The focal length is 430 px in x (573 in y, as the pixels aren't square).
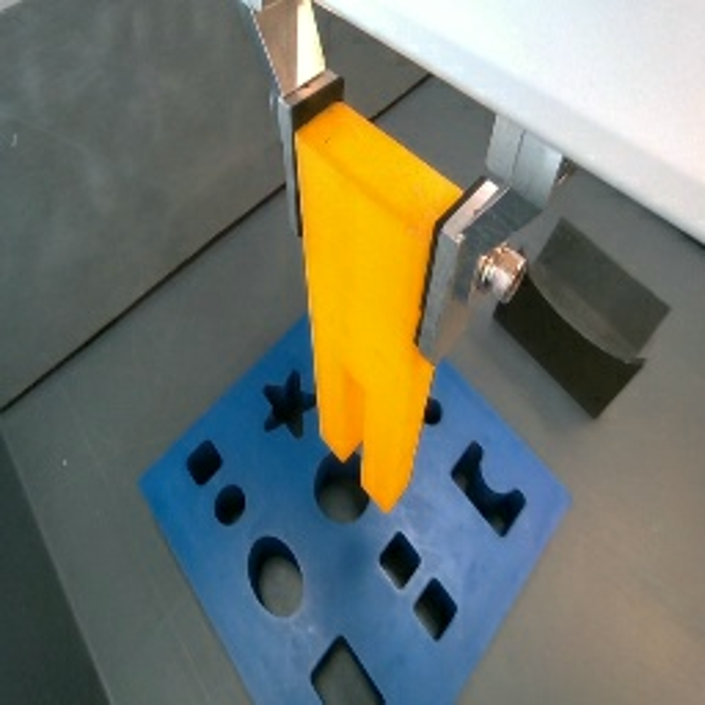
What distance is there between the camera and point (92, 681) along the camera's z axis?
30.2 cm

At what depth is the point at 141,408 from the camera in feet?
1.280

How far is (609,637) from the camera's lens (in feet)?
1.046

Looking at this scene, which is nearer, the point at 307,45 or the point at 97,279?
the point at 307,45

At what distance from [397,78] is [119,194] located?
1.158 ft

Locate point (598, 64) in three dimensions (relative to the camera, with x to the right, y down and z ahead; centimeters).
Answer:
(3.8, -3.3, 6.4)

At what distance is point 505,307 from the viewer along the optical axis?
414 mm

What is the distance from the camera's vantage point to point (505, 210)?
0.102 metres

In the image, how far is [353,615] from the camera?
0.920 ft

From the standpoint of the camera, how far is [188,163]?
439mm

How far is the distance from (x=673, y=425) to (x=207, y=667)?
423 mm

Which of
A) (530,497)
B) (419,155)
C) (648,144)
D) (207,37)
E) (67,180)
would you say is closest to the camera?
(648,144)

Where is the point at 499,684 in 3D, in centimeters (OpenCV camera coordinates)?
(11.2, 17.7, 30.7)

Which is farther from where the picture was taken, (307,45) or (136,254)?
(136,254)

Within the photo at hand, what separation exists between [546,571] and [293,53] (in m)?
0.335

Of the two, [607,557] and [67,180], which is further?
[67,180]

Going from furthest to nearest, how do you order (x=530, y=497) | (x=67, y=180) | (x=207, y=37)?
(x=207, y=37) → (x=67, y=180) → (x=530, y=497)

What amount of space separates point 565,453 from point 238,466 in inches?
11.00

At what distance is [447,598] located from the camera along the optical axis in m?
0.291

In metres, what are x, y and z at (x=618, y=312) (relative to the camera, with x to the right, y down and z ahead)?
(0.269, -0.032, 0.420)

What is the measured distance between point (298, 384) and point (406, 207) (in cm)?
25.4

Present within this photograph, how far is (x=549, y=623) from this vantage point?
32.3 cm

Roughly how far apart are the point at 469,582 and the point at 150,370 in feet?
1.018
